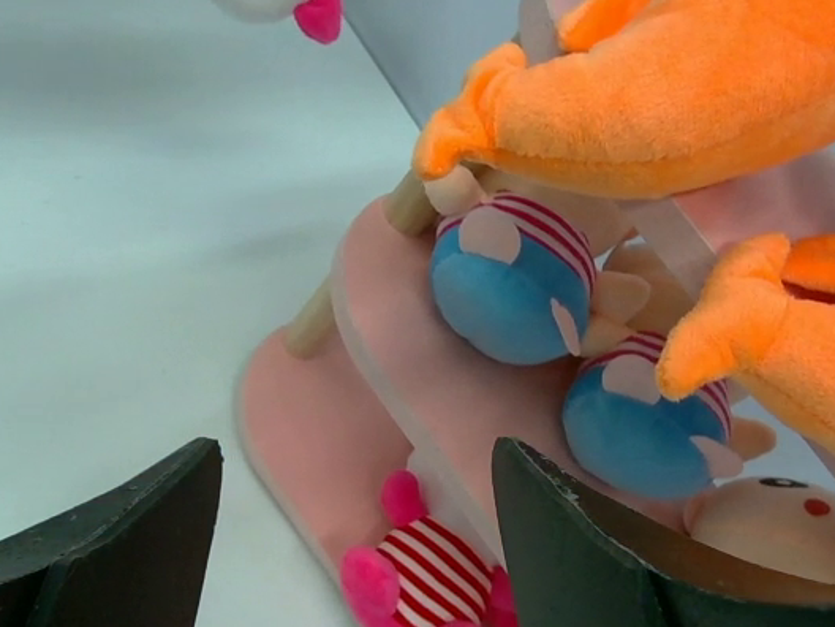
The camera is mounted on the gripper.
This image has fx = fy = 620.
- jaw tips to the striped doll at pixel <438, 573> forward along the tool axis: 8 cm
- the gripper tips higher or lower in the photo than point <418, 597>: higher
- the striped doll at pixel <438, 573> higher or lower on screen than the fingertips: lower
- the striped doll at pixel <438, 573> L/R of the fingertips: right
